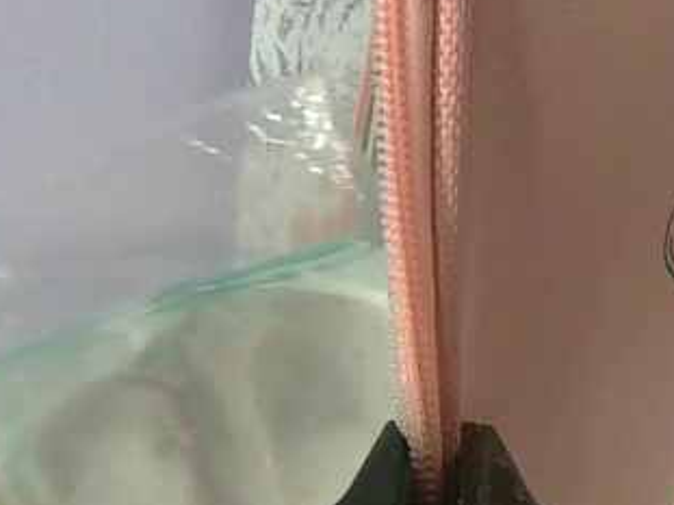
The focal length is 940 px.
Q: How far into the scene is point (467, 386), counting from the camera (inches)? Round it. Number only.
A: 5
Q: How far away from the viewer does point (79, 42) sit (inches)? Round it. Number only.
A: 31
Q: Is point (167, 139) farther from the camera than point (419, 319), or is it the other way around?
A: point (167, 139)
